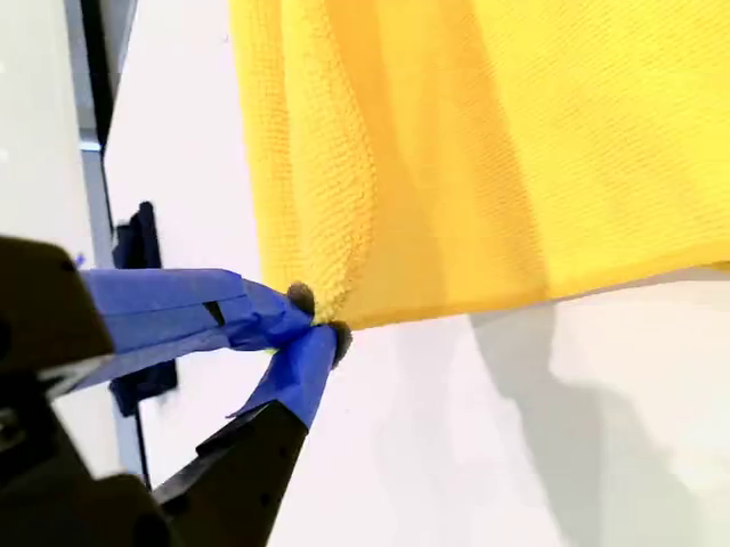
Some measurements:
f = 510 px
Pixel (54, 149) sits 97 cm from the camera.
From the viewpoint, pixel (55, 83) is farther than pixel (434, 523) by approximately 74 cm.
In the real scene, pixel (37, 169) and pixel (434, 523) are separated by 99 cm, point to point.
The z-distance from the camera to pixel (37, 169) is 94 cm.
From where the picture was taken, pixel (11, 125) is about 92 cm away.
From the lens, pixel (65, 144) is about 99 cm away.
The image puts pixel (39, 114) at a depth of 96 cm.
